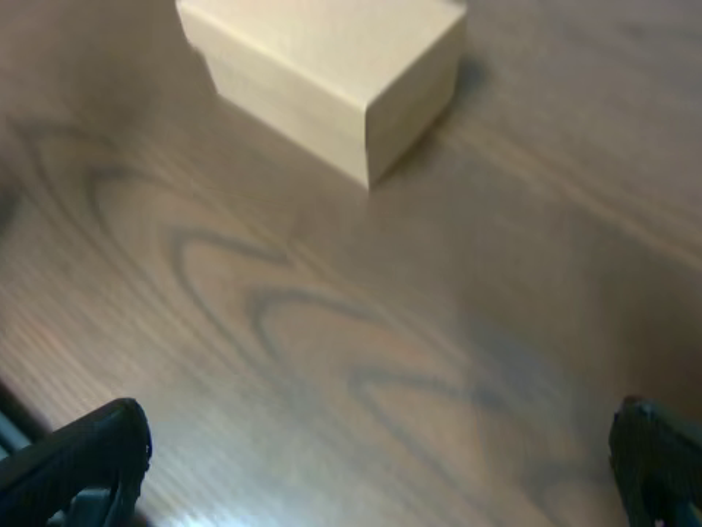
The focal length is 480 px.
Query: What is the true 3D distance from the point at (538, 375) to the point at (674, 176), in cm? Leave out the unit.
Result: 22.9
Query: How far from the point at (486, 415) is the point at (531, 167), in cm? Leave out the unit.
Result: 22.2
Query: Distance of the point at (629, 204) from the lens, in cm? Leave out the unit.
Result: 39.4
Query: Is it the point at (674, 176) or the point at (538, 375) that's closer to the camera?
Result: point at (538, 375)
Query: From the camera, how far is the point at (531, 167), in cm? Leave out the unit.
Result: 41.7
